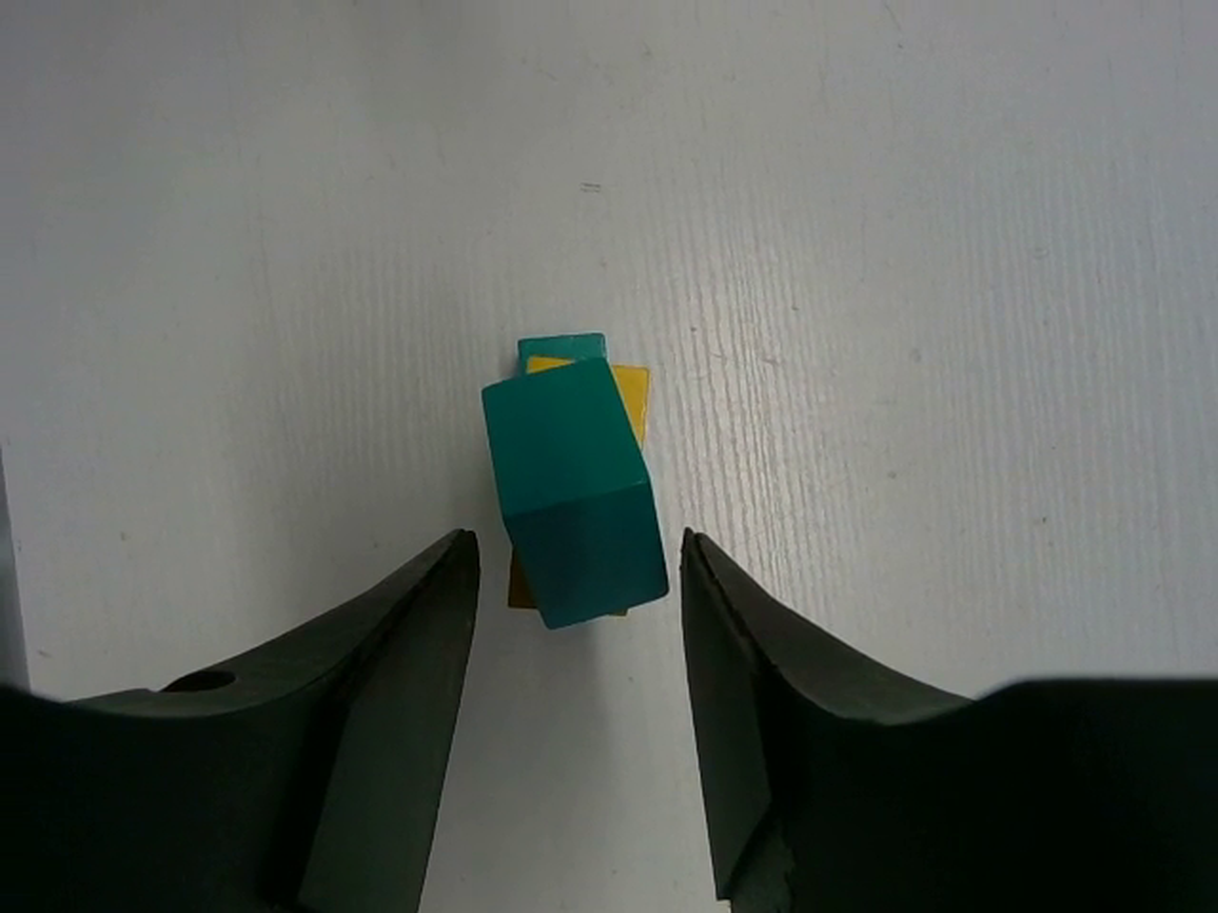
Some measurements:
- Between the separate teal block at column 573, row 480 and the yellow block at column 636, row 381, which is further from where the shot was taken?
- Probably the yellow block.
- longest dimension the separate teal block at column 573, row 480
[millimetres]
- I make the separate teal block at column 573, row 480 about 46 millimetres.
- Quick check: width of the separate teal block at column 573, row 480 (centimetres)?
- Probably around 2.4 centimetres.
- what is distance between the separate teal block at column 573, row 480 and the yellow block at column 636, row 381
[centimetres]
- That's roughly 3.9 centimetres.
